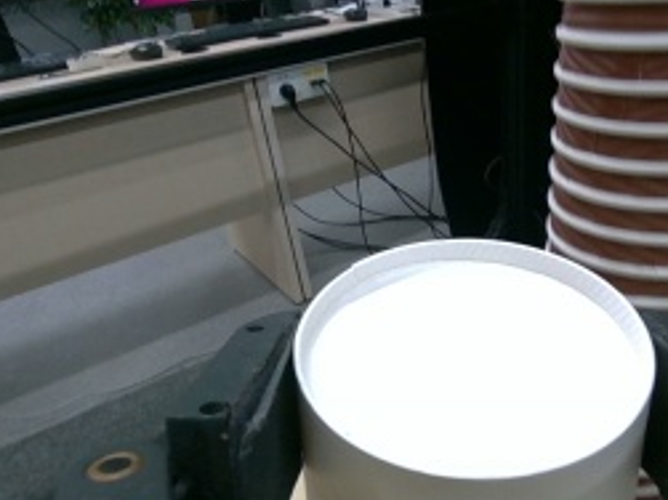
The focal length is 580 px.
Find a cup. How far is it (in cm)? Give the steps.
Location: (475, 389)
Endpoints: (304, 433), (642, 433)
Span in pixels = 642 - 304 = 338 px
Actual span: about 4.8 cm
Depth = focal length * actual span / span in pixels = 580 * 4.8 / 338 = 8.2 cm
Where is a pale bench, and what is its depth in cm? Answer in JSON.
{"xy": [57, 240], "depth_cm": 133.3}
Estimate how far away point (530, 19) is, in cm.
118.6
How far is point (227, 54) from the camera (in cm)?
93.3
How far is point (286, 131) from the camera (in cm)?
153.4
